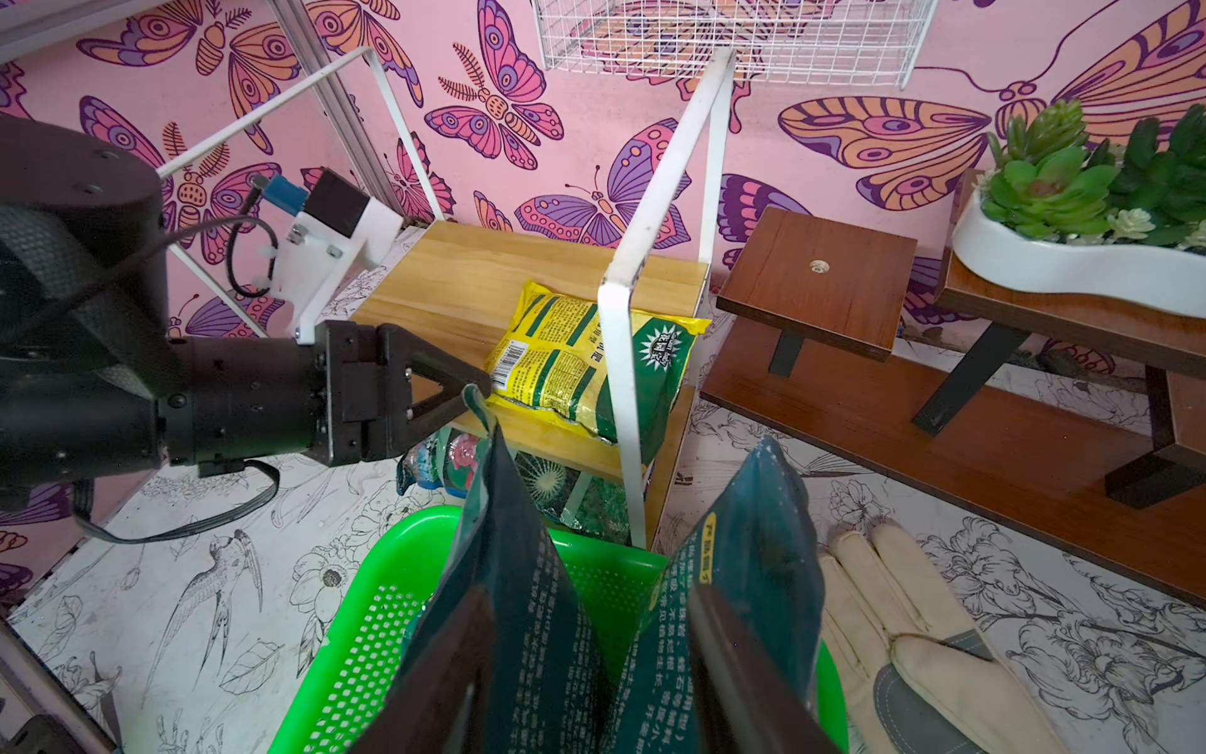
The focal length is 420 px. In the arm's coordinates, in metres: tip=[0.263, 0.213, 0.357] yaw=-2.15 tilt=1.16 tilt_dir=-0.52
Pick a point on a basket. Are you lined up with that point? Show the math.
Basket: pixel (613, 574)
Spot straight below the gripper: (626, 680)
Error right in the picture ≈ -0.015 m
Error up in the picture ≈ 0.082 m
Picture right, in the arm's axes = (cos(yaw), sin(yaw)) = (cos(-2.15), sin(-2.15)) = (-0.547, -0.837)
Picture up, in the arm's axes = (-sin(yaw), cos(yaw)) = (0.837, -0.547)
Move = error right × picture right + error up × picture up = -0.015 × (-0.547, -0.837) + 0.082 × (0.837, -0.547) = (0.077, -0.032) m
New position = tip + move = (0.263, 0.213) + (0.077, -0.032) = (0.340, 0.181) m
Length of the move = √(0.077² + (-0.032)²) = 0.083 m
Lined up (within 0.02 m)? 0.083 ≥ 0.02, so no
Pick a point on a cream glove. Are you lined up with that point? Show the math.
Cream glove: pixel (898, 629)
Spot straight below the gripper: (626, 680)
Error right in the picture ≈ 0.223 m
Error up in the picture ≈ 0.054 m
Picture right, in the arm's axes = (cos(yaw), sin(yaw)) = (cos(-2.15), sin(-2.15)) = (-0.547, -0.837)
Picture up, in the arm's axes = (-sin(yaw), cos(yaw)) = (0.837, -0.547)
Move = error right × picture right + error up × picture up = 0.223 × (-0.547, -0.837) + 0.054 × (0.837, -0.547) = (-0.077, -0.216) m
New position = tip + move = (0.263, 0.213) + (-0.077, -0.216) = (0.186, -0.003) m
Length of the move = √((-0.077)² + (-0.216)²) = 0.229 m
Lined up (within 0.02 m)? 0.229 ≥ 0.02, so no
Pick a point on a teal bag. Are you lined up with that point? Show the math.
Teal bag: pixel (747, 551)
Spot straight below the gripper: (626, 680)
Error right in the picture ≈ 0.048 m
Error up in the picture ≈ 0.028 m
Picture right, in the arm's axes = (cos(yaw), sin(yaw)) = (cos(-2.15), sin(-2.15)) = (-0.547, -0.837)
Picture up, in the arm's axes = (-sin(yaw), cos(yaw)) = (0.837, -0.547)
Move = error right × picture right + error up × picture up = 0.048 × (-0.547, -0.837) + 0.028 × (0.837, -0.547) = (-0.003, -0.055) m
New position = tip + move = (0.263, 0.213) + (-0.003, -0.055) = (0.260, 0.158) m
Length of the move = √((-0.003)² + (-0.055)²) = 0.055 m
Lined up (within 0.02 m)? 0.055 ≥ 0.02, so no
